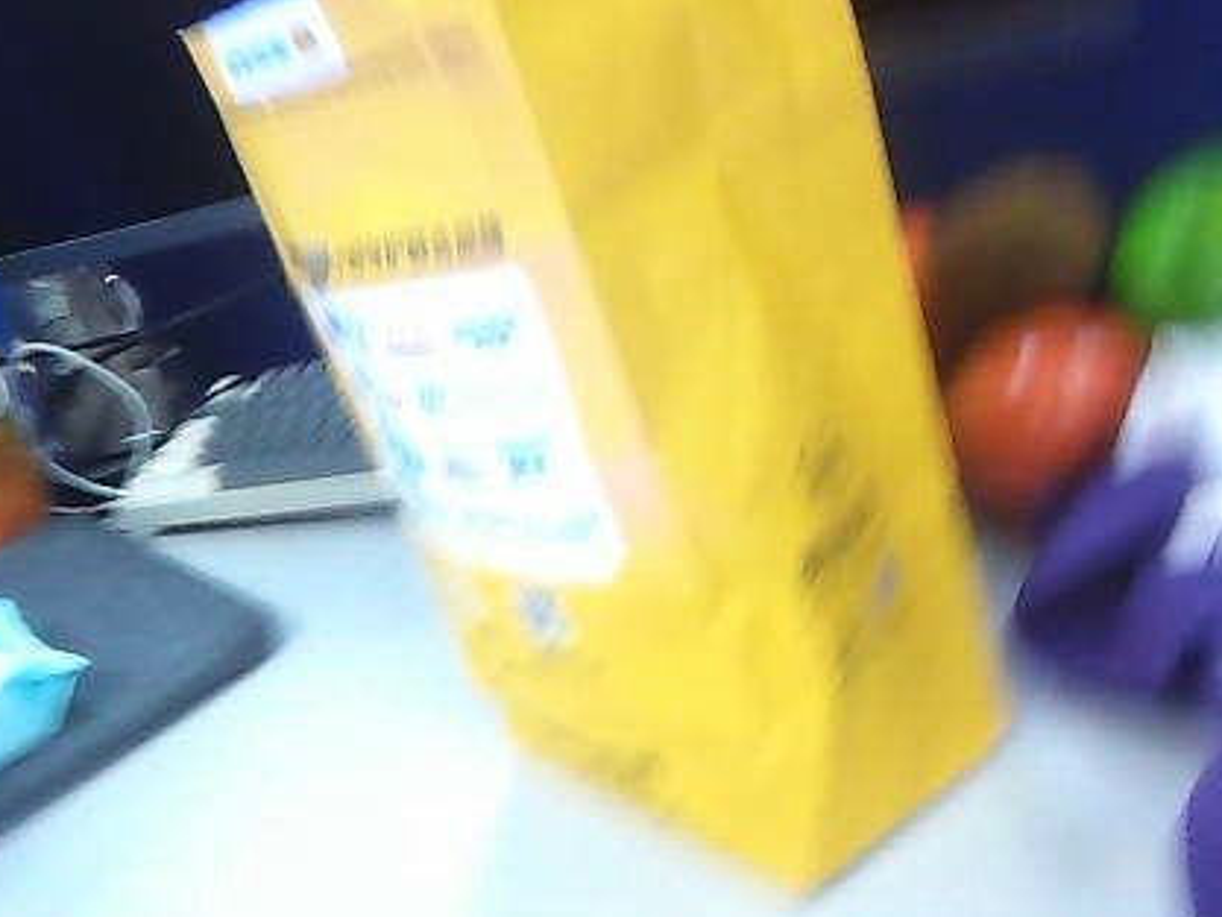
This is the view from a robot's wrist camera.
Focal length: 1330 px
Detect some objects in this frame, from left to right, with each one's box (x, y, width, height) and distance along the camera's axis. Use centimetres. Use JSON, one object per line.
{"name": "gray keyboard", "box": [114, 360, 279, 170], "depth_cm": 77.9}
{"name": "brown kiwi fruit", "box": [923, 155, 188, 223], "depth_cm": 49.1}
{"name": "red tomato", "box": [947, 299, 202, 220], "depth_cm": 47.7}

